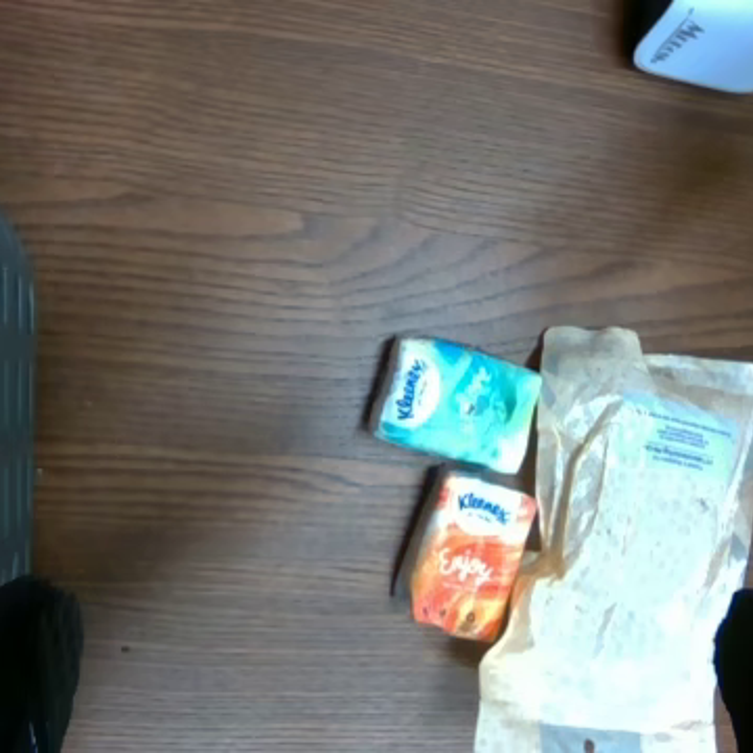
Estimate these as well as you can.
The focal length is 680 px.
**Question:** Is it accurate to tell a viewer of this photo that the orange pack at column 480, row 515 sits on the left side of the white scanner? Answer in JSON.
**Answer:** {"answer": "yes"}

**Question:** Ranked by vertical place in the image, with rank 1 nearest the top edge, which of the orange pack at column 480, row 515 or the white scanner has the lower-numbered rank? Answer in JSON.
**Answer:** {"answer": "the white scanner"}

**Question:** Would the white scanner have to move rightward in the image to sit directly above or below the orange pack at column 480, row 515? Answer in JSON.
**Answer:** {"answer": "no"}

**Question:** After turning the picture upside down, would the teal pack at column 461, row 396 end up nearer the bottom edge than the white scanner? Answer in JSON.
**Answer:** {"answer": "no"}

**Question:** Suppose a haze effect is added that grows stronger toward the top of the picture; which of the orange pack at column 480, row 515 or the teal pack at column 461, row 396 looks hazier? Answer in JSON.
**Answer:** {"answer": "the teal pack"}

